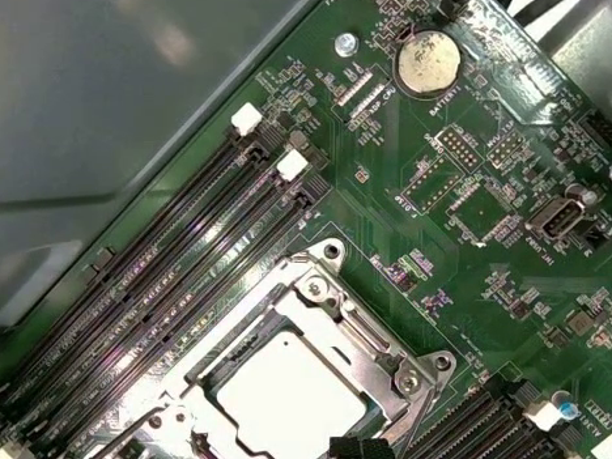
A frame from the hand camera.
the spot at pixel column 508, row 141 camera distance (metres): 0.171
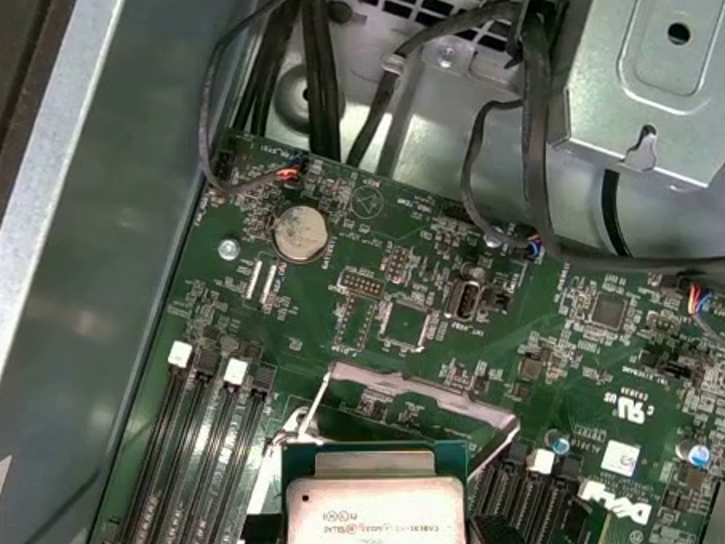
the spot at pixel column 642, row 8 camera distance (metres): 0.165
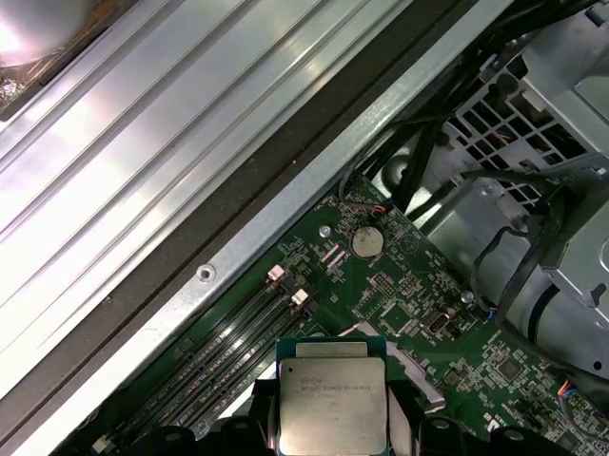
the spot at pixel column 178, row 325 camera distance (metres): 0.097
